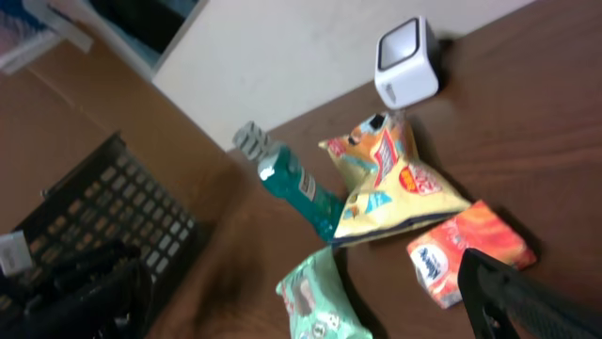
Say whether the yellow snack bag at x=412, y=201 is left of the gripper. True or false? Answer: False.
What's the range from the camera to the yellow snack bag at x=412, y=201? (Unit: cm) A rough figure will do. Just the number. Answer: 28
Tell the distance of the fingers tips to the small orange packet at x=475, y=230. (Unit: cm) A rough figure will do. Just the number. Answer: 19
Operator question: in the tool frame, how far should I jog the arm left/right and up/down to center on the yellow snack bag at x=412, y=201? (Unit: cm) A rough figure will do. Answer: right: 10, then down: 7
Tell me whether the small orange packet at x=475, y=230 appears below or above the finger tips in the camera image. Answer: Above.
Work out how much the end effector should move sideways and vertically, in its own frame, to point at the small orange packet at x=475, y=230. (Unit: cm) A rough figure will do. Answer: right: 13, then down: 7
